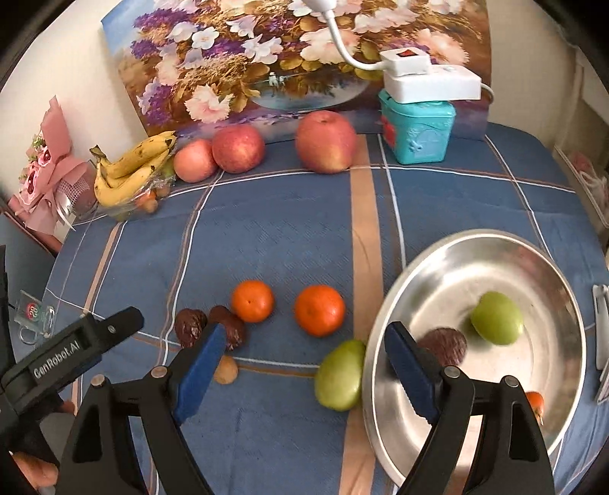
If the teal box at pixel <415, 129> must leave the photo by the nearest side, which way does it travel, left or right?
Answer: Right.
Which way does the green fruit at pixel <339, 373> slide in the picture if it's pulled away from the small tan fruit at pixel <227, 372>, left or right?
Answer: Right.
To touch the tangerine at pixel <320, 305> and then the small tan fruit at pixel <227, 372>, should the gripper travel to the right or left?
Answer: Left.
